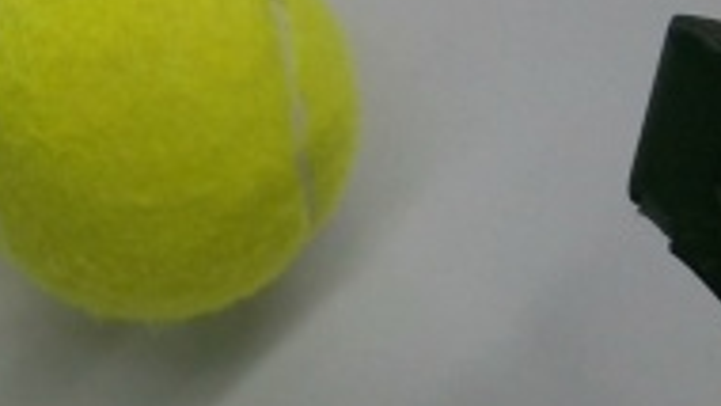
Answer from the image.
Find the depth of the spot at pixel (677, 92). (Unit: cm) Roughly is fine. 9 centimeters
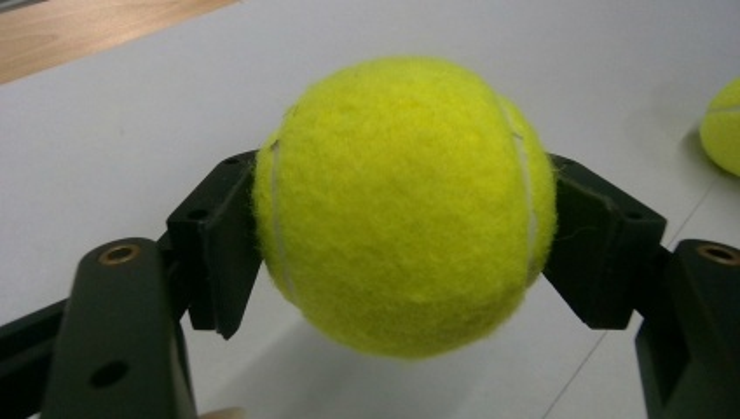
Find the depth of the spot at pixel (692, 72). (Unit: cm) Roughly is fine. 29 centimeters
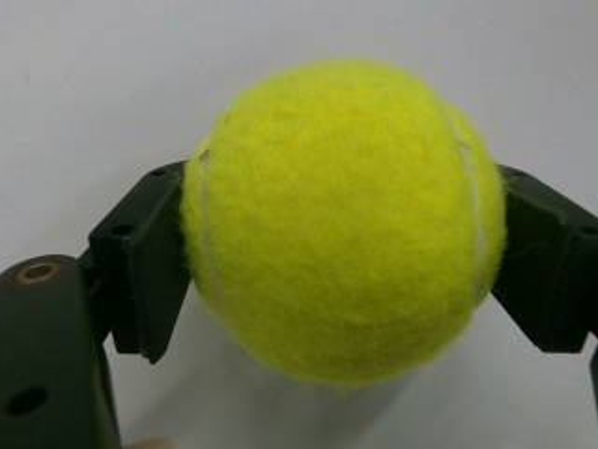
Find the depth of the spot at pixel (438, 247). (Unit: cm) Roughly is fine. 7 centimeters
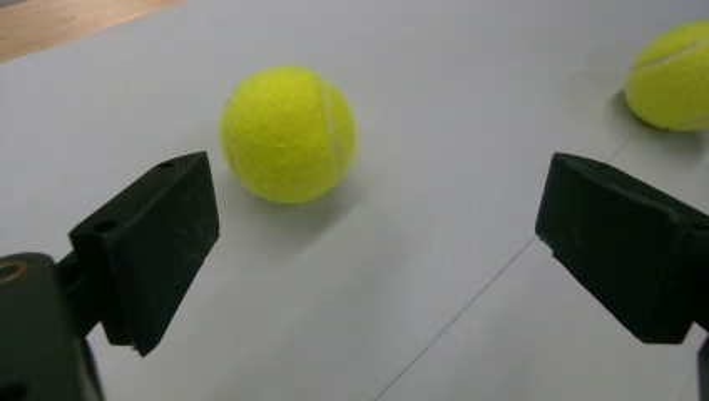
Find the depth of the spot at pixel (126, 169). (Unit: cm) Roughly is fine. 20 centimeters
